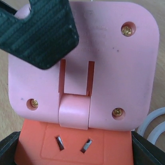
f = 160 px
How far are the gripper fingertips from the orange socket block at pixel column 73, row 153? (in millimeters) Leave out the unit.
Answer: 22
